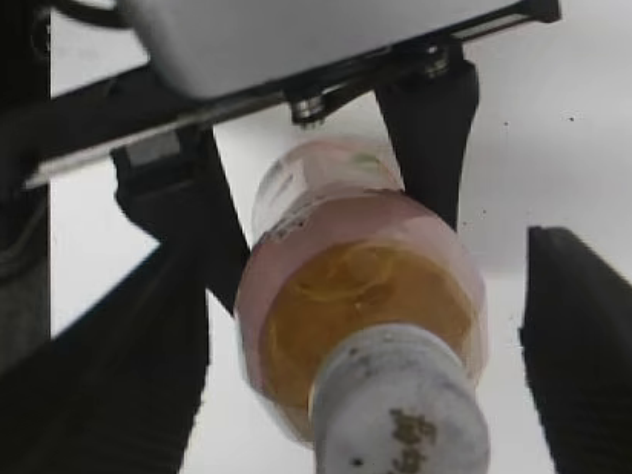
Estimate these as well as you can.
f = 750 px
| the cap located at (398, 434) distance from fingertips | 0.9 inches. |
